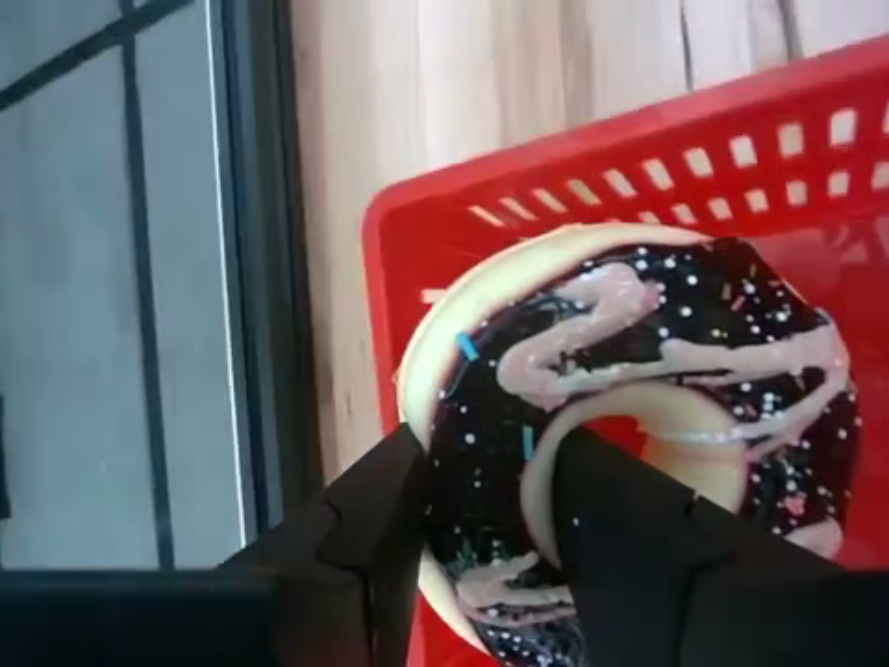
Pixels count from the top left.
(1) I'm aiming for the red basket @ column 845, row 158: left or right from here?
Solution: Right.
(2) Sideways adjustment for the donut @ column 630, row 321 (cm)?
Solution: Right 1.9 centimetres.
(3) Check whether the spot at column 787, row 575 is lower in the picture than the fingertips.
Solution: Yes.
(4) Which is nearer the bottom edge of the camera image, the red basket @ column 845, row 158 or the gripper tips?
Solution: The gripper tips.
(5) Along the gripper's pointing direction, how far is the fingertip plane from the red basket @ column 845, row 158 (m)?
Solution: 0.016 metres.
